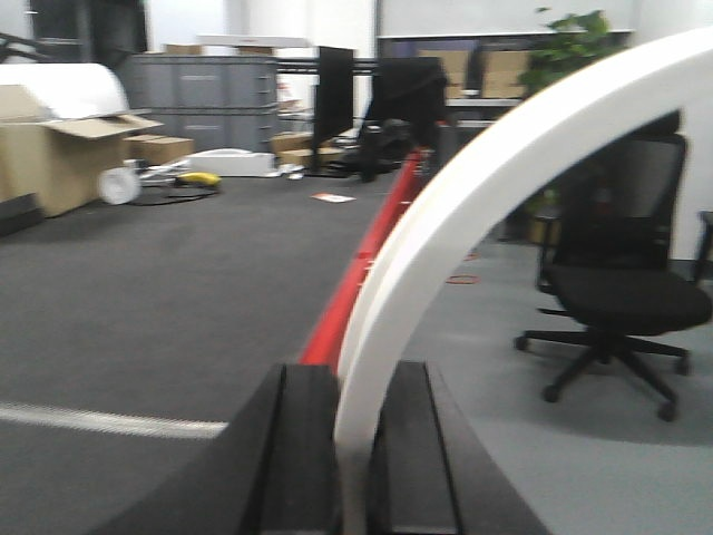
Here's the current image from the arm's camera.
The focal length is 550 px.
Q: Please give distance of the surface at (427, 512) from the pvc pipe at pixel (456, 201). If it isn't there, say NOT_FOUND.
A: 4 cm
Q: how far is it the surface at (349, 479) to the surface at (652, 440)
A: I'd say 272 cm.
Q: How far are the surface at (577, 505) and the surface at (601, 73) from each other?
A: It comes to 232 cm.
